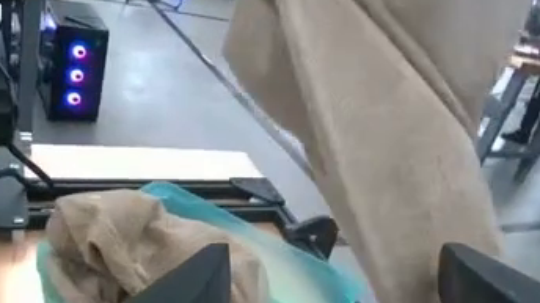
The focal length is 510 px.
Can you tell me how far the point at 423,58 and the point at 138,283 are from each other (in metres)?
0.297

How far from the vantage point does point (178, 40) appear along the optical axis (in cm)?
437.0

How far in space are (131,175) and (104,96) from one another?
2.460 meters

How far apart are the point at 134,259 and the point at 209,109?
2927 mm

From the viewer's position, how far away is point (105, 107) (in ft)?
9.443

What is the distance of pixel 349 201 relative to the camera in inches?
4.40

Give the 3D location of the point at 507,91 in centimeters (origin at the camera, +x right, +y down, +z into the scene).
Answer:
(145.2, -36.1, 311.4)

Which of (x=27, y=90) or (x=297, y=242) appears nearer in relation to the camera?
(x=297, y=242)

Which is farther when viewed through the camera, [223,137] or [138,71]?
[138,71]

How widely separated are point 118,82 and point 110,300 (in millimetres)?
3044

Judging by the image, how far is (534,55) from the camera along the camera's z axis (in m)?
3.226

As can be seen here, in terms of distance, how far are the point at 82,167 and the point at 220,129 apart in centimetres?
238.4

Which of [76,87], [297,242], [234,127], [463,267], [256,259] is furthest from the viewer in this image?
[234,127]

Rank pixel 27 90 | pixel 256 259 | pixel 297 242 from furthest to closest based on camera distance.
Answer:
1. pixel 27 90
2. pixel 297 242
3. pixel 256 259

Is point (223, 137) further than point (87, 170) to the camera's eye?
Yes

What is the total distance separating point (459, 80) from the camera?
0.408 ft

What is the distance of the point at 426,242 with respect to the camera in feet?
0.373

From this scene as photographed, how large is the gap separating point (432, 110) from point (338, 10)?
1.22 inches

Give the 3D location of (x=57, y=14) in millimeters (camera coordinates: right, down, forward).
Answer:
(-1078, -689, 2651)

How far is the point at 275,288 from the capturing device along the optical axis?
54.0 centimetres

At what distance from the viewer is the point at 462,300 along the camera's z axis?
0.088m

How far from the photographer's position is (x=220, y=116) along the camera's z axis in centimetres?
320.0

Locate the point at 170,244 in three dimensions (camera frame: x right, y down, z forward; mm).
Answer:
(-80, 74, 407)
